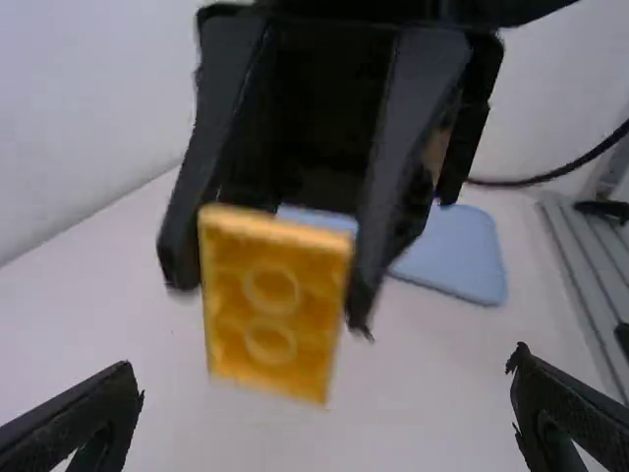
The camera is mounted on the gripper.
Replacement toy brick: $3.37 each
Query: How much more distant than the spot at (109,383) is the spot at (48,20)? Give it in centimetres.
Result: My estimate is 34.1 cm.
Query: Tell me the distance between the spot at (75,150) and the yellow block located at (273,310). Give it in centimetres.
Result: Looks like 54.7 cm.
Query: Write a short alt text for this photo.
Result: A black robot gripper holds a yellow block above a white surface.
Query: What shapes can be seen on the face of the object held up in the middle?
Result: two round circles
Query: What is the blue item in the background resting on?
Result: the white surface
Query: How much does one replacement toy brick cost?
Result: $3.37
